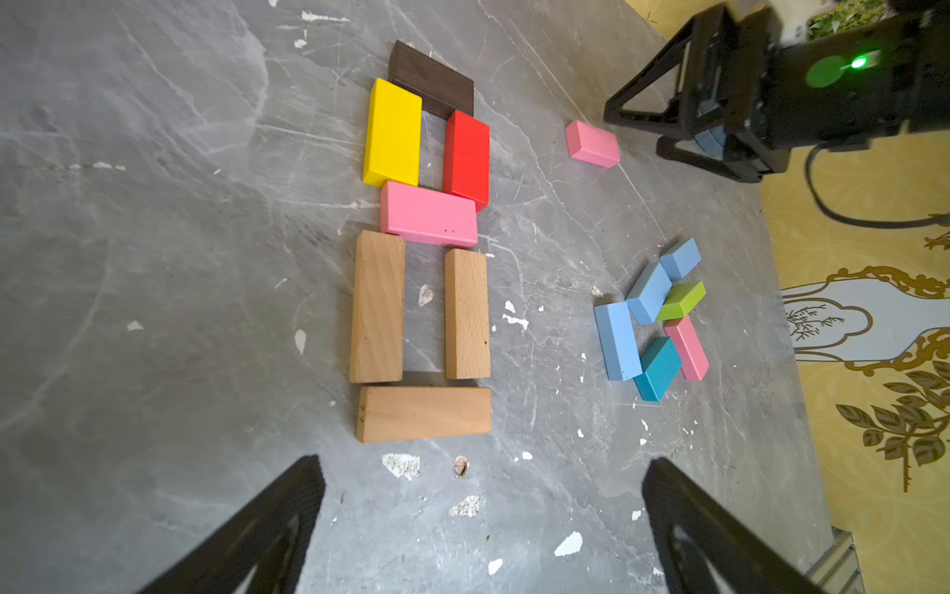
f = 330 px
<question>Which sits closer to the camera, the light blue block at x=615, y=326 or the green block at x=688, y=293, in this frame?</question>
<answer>The light blue block.</answer>
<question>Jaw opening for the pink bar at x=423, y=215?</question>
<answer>3.1 cm.</answer>
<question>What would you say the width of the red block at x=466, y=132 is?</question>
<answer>3.2 cm.</answer>
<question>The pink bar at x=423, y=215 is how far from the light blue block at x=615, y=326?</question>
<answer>18.2 cm.</answer>
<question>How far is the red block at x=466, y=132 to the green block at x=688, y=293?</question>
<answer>25.8 cm.</answer>
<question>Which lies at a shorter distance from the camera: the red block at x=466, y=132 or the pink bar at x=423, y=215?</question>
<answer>The pink bar.</answer>
